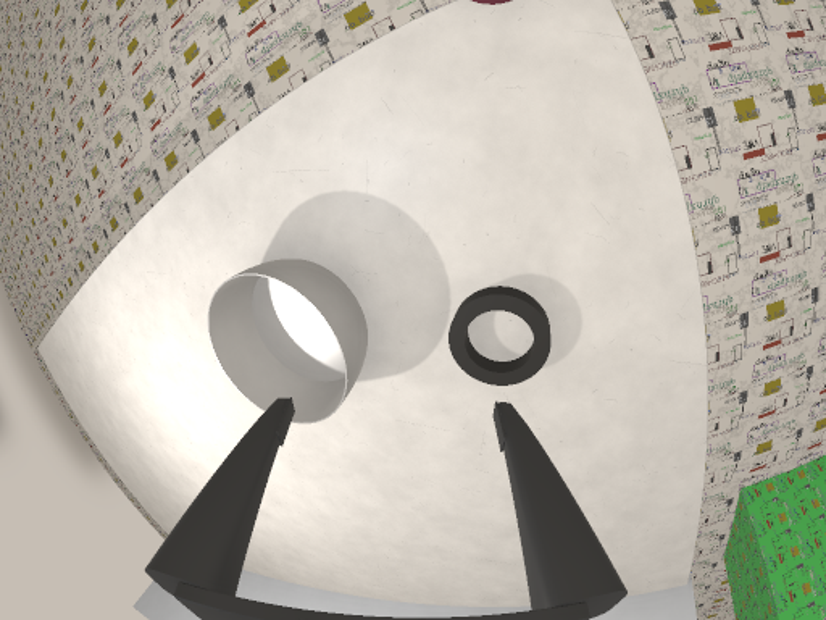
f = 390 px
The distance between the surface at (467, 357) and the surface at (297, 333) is 234 mm.
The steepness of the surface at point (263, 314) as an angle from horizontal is 0 deg.
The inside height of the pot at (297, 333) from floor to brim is 82 mm.
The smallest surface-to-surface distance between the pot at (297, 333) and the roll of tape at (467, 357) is 100 mm.
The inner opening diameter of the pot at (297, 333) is 198 mm.
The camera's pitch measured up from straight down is 30 deg.
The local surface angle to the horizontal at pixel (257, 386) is 88 deg.
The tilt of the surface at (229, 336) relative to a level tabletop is 86 deg.
